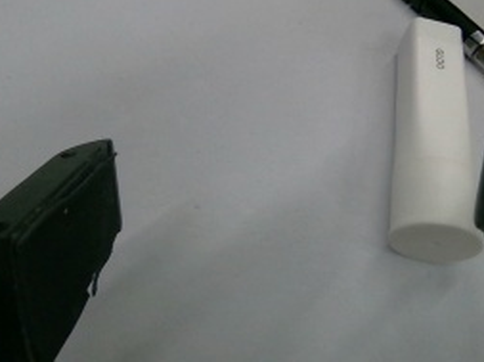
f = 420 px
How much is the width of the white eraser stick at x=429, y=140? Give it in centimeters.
Just about 2.2 cm.

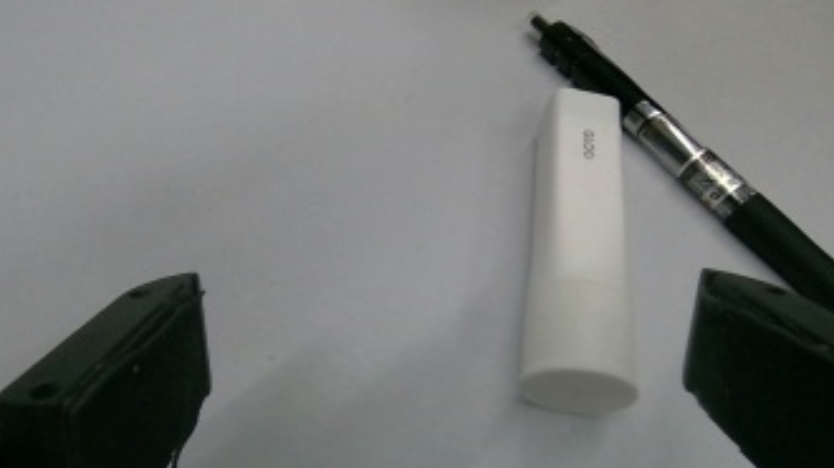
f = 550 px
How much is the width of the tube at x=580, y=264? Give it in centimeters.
Just about 2.1 cm.

